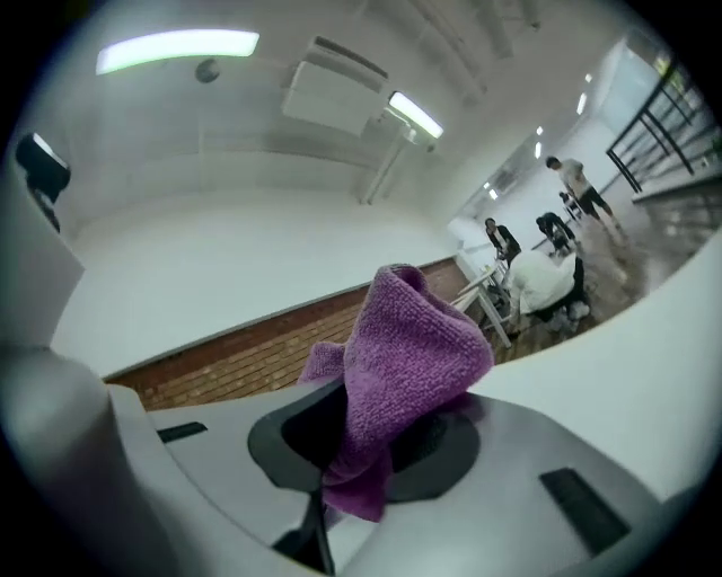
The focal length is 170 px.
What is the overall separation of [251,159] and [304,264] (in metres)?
1.353

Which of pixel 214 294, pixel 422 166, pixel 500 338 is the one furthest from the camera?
pixel 422 166

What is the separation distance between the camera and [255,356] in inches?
42.01

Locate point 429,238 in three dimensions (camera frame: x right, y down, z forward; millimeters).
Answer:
(1127, -966, 2851)

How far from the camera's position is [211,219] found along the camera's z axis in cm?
121.4

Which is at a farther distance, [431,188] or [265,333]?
[431,188]

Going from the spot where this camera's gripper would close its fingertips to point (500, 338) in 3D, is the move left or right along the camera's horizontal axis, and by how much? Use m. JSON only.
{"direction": "right", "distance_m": 1.665}

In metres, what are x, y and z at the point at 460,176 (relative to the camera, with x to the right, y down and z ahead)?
(1.857, -2.277, 2.706)

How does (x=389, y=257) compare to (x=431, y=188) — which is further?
(x=431, y=188)

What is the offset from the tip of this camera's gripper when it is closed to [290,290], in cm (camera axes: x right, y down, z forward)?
(-58.9, -7.4, 119.1)

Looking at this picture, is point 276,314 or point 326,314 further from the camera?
point 326,314

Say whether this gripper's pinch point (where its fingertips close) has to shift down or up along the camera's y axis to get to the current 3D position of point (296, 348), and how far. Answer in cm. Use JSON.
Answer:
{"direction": "down", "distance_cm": 37.9}

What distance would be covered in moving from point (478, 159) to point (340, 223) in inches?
115.86

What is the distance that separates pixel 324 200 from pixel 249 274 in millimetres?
1425

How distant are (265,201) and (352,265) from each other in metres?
1.223

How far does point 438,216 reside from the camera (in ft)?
11.080

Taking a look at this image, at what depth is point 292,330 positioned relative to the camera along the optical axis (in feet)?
4.224

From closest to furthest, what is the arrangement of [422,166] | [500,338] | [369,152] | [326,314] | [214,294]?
1. [214,294]
2. [326,314]
3. [500,338]
4. [369,152]
5. [422,166]

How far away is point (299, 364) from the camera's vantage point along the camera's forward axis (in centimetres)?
118.8

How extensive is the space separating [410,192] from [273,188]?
264.9 centimetres

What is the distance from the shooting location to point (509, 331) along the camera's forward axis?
5.363 feet

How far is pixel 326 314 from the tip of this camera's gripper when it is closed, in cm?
142.1

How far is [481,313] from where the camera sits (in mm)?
2713

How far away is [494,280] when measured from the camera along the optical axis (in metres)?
2.608

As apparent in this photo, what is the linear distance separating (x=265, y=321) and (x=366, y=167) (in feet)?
7.980

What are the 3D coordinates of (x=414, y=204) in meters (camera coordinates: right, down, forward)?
(1.065, -1.920, 3.400)

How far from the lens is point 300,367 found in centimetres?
117.6
